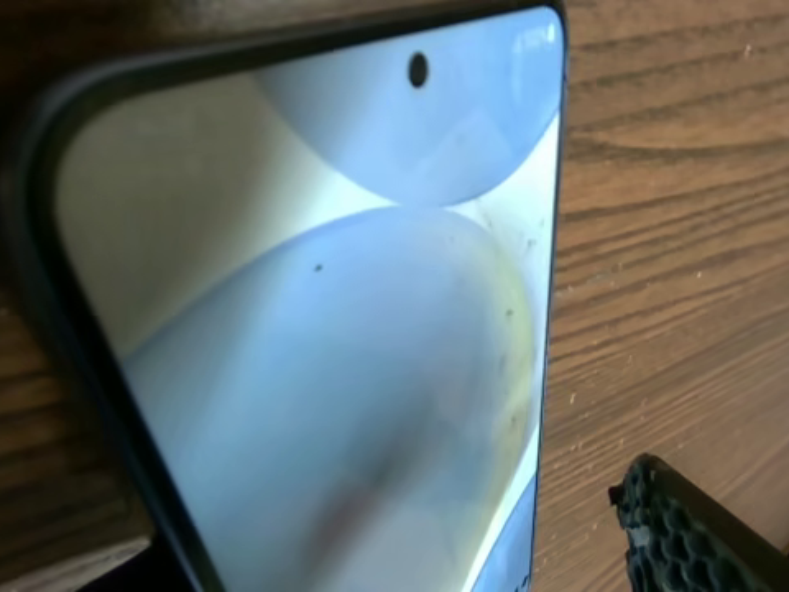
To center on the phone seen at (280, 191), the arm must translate left.
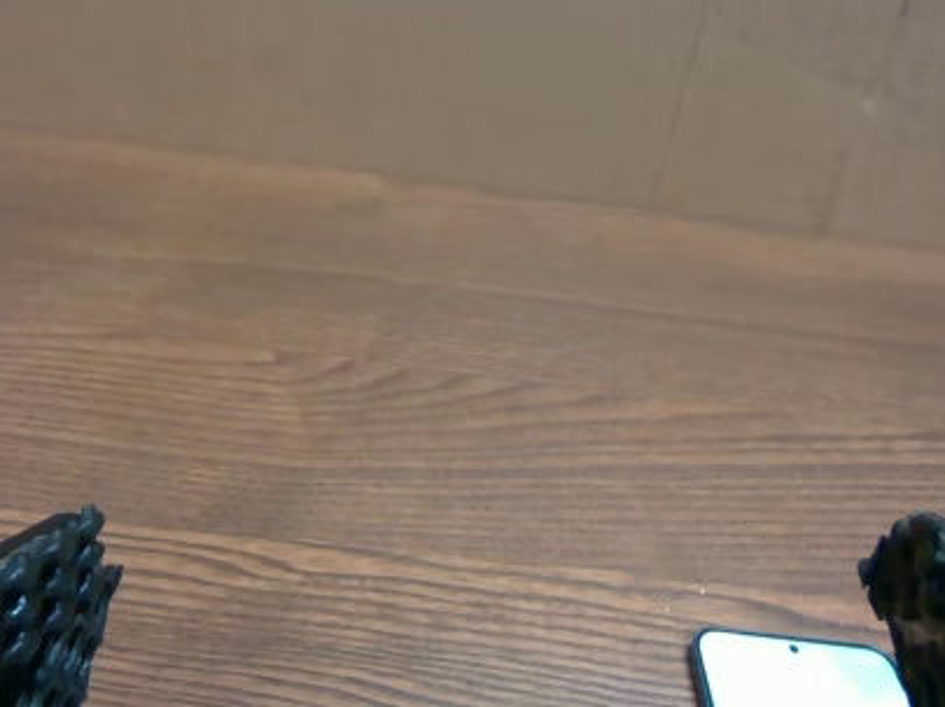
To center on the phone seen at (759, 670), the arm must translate right.
